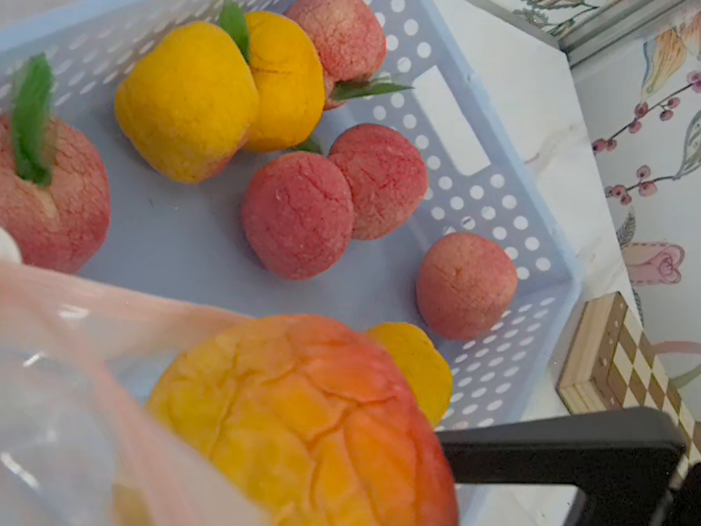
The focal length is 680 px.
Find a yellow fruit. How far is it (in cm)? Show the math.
Pixel: (189, 97)
Endpoints: (140, 153), (241, 56)
Apparent span = √((241 − 140)² + (153 − 56)²) = 140 px
True span ≈ 5.9 cm
Depth = focal length × true span ÷ apparent span = 680 × 5.9 ÷ 140 = 28.7 cm
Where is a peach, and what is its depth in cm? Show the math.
Pixel: (470, 281)
Endpoints: (421, 266), (507, 309)
Apparent span = √((507 − 421)² + (309 − 266)²) = 96 px
True span ≈ 5.7 cm
Depth = focal length × true span ÷ apparent span = 680 × 5.7 ÷ 96 = 40.4 cm
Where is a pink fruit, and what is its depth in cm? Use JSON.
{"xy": [383, 168], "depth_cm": 36.6}
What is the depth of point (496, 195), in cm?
42.5
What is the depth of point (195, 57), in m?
0.285
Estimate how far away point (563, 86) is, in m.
0.711
